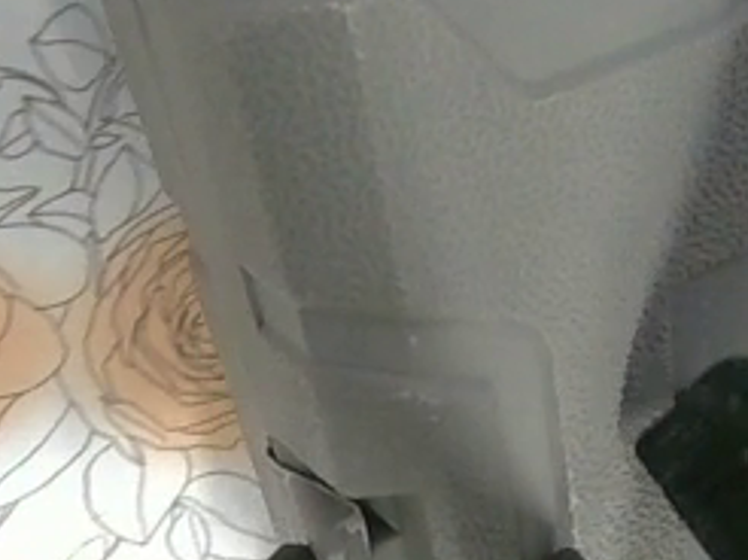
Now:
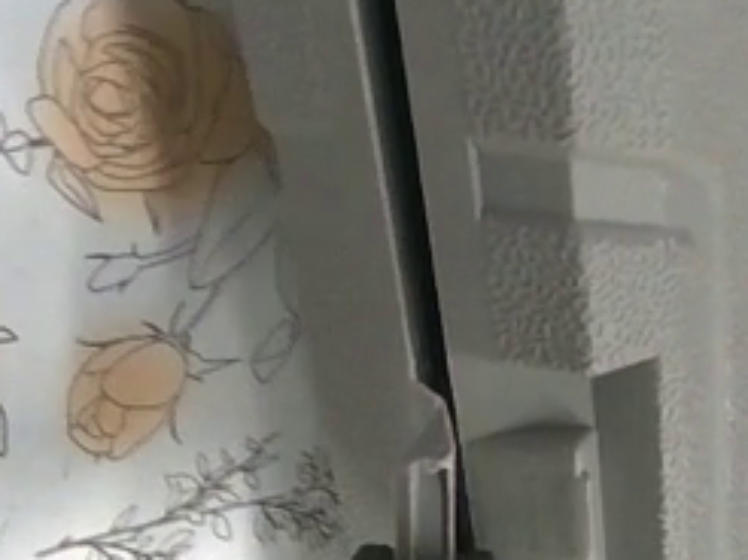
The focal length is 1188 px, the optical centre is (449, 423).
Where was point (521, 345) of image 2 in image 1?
moved
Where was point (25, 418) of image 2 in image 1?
out of view
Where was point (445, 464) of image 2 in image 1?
moved
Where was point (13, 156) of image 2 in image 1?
out of view
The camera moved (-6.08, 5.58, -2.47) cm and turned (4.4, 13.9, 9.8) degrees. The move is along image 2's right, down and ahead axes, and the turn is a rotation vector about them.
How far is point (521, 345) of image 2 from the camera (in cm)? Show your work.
Same point in image 1: it moved, so can't triangulate
Estimated depth ~ 12.8 cm
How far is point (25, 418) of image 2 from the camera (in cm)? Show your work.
Same point in image 1: out of view, so can't triangulate
Estimated depth ~ 14.9 cm
